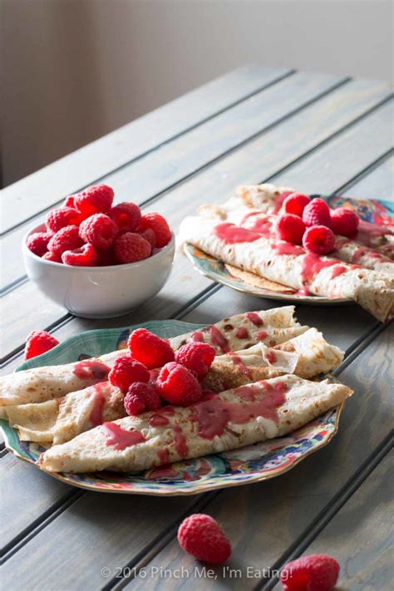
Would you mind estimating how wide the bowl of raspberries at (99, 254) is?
approximately 9.6 cm

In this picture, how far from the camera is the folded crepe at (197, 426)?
approximately 69.8 cm

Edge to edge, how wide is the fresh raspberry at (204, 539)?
approximately 2.0 cm

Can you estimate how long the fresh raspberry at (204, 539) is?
approximately 2.9 cm

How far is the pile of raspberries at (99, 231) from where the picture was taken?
approximately 79.7 cm

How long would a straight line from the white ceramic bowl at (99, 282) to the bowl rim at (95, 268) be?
approximately 1.1 cm

